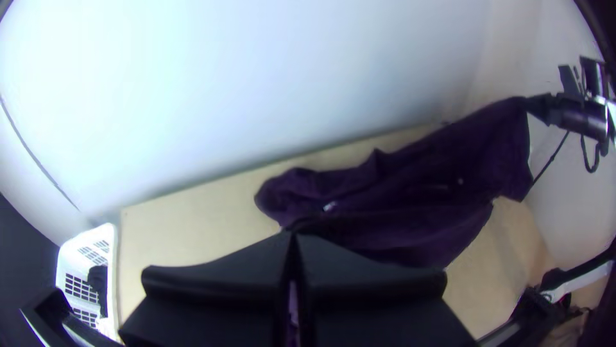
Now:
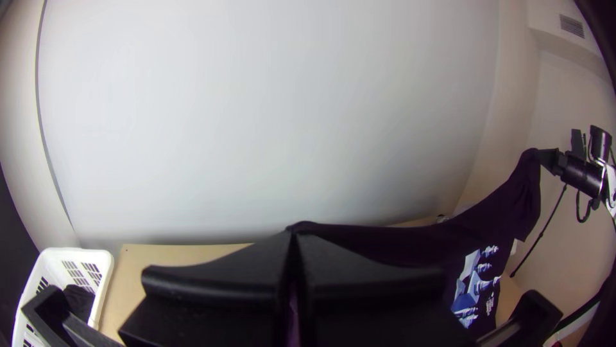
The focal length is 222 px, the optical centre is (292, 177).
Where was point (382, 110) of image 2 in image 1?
[360, 11]
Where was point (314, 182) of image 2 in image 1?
[295, 97]
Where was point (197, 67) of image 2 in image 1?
[139, 18]
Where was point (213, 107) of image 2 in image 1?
[167, 49]
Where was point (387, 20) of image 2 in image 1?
out of view
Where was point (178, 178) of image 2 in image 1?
[155, 128]
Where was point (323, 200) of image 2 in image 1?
[310, 115]
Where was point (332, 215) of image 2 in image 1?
[324, 129]
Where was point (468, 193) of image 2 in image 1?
[473, 99]
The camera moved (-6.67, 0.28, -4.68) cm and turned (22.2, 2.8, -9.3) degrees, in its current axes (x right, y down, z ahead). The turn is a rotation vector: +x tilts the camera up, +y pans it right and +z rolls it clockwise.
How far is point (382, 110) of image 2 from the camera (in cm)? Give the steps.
In image 1: (360, 11)
Lens distortion: too large to triangulate
Estimated depth ~ 58.6 cm
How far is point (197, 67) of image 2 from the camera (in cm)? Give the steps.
In image 1: (139, 18)
Lens distortion: too large to triangulate
Estimated depth ~ 43.1 cm
